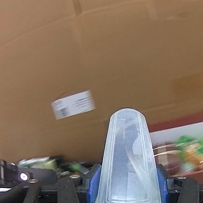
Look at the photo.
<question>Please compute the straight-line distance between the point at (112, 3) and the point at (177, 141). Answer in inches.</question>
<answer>It comes to 11.2 in.</answer>
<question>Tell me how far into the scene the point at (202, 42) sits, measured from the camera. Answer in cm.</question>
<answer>Around 30.4 cm.</answer>
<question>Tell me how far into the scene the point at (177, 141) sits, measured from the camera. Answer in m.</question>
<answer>The depth is 0.338 m.</answer>
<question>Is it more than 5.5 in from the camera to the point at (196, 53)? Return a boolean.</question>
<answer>true</answer>
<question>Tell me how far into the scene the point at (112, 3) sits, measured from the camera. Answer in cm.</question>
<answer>Looks like 31.8 cm.</answer>
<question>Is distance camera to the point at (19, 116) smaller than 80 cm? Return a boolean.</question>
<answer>true</answer>
